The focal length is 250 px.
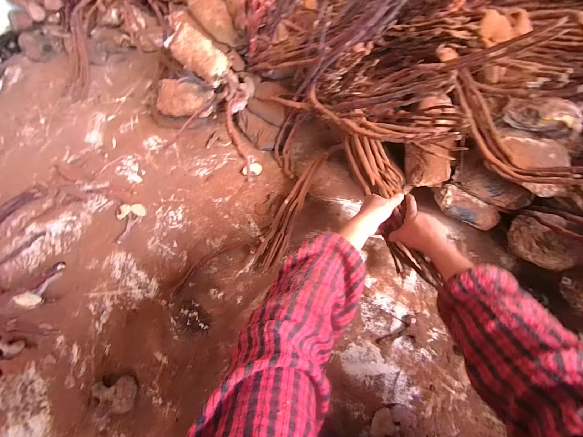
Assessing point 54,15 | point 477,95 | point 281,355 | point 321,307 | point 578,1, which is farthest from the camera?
point 54,15

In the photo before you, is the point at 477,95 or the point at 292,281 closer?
the point at 292,281

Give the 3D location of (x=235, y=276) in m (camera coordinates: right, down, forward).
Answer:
(-0.161, 0.166, 0.700)

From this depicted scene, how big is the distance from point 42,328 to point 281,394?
813 mm

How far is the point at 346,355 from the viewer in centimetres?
58.6

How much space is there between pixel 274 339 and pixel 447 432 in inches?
21.42

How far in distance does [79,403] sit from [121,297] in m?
0.247

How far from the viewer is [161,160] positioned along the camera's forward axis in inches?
36.83

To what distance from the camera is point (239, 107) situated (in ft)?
2.694

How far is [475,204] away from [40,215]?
138.7 cm

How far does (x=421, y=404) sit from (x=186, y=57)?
1.091 meters

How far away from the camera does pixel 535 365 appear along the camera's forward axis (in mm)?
217

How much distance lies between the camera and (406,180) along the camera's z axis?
2.105ft

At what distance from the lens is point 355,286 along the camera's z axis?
328 millimetres

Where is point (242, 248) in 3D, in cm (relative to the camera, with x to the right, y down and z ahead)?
(-14.6, 9.1, 73.1)

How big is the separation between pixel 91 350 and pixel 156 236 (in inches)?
13.12

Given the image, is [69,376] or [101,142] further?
[101,142]

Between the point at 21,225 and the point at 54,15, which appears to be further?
the point at 54,15

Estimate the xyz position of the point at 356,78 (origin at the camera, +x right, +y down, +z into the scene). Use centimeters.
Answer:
(15.5, -33.6, 58.8)

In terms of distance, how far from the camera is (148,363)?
609mm

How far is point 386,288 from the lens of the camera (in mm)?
652

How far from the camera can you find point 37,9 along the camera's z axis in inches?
47.74

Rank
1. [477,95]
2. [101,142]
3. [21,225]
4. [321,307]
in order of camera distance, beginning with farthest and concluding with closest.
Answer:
1. [101,142]
2. [21,225]
3. [477,95]
4. [321,307]
